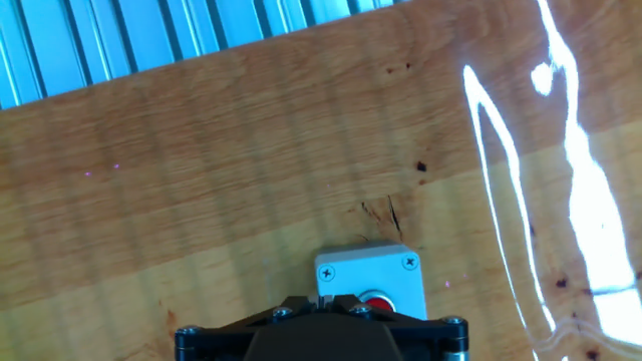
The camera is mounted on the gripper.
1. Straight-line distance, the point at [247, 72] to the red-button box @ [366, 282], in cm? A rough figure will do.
21 centimeters
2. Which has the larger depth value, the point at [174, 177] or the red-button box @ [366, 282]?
Farther: the point at [174, 177]
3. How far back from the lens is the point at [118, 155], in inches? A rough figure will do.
The point at [118, 155] sits about 16 inches away.
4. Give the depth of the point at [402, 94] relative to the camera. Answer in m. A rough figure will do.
Approximately 0.41 meters.
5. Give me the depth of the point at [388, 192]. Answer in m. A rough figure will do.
Depth: 0.41 meters.
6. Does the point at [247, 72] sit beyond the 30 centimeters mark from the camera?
Yes
